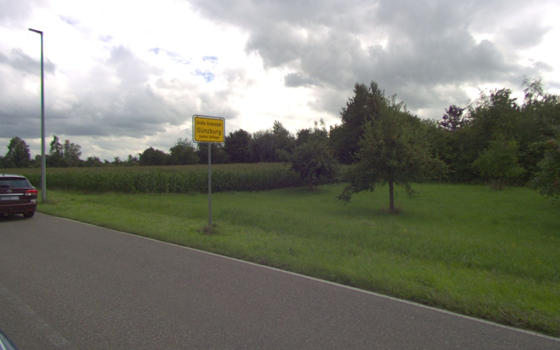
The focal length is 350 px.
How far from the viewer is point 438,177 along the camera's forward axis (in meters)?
16.9

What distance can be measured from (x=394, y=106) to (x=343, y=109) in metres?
42.6

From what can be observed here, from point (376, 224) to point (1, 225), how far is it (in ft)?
37.3

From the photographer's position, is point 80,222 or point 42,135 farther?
point 42,135

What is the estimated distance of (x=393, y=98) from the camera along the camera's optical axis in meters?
15.9

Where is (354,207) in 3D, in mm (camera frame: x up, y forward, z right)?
(-1716, 19578, 4142)

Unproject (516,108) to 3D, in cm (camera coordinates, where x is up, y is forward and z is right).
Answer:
(757, 4156, 2791)

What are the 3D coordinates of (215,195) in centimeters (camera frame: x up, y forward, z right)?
(-153, 2760, -505)

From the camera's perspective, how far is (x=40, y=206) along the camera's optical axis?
396 inches

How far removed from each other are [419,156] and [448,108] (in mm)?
50923

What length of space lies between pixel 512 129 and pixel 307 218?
36.2m

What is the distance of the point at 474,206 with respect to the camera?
66.0ft

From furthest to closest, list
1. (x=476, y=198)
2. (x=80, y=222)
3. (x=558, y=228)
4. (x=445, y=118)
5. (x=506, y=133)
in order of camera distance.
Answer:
(x=445, y=118)
(x=506, y=133)
(x=476, y=198)
(x=558, y=228)
(x=80, y=222)

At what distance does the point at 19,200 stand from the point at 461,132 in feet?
159

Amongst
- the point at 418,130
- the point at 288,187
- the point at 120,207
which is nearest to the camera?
the point at 120,207

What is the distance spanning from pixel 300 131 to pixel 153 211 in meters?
63.3

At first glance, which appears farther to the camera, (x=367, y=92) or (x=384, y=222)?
(x=367, y=92)

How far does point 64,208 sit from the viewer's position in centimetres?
1518

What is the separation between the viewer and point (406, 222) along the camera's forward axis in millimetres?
13060

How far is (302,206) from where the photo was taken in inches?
831

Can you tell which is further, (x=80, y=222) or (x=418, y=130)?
(x=418, y=130)

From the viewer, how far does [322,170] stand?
3287cm

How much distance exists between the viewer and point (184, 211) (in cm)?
1370
